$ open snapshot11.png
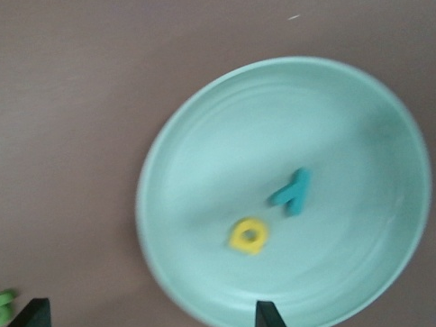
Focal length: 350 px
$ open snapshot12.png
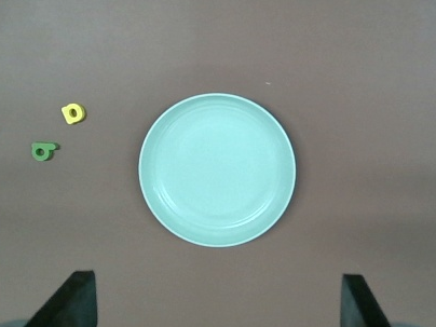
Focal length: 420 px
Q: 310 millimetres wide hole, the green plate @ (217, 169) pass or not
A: yes
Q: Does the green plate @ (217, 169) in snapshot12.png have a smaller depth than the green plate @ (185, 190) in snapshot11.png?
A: no
